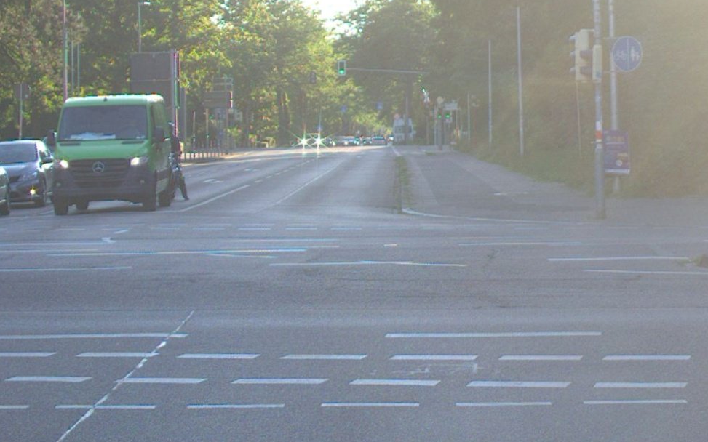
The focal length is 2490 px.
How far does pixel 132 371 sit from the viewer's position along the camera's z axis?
51.6ft

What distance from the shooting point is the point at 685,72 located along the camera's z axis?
48.7 meters

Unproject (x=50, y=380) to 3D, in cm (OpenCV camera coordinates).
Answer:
(-183, 96, 1514)

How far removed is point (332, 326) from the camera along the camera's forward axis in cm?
1907

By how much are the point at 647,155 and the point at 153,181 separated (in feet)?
32.5

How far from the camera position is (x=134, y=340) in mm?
17943

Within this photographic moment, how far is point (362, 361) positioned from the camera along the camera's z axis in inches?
639

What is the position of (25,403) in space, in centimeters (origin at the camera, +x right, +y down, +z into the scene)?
(-182, 101, 1395)

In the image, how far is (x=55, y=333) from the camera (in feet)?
61.3

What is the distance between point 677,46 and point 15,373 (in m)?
34.3

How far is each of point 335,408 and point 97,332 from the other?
17.7 feet

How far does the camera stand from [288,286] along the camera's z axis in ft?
76.5

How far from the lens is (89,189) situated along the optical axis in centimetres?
4836

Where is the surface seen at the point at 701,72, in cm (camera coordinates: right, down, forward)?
(683, -290, 4876)

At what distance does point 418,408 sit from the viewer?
531 inches
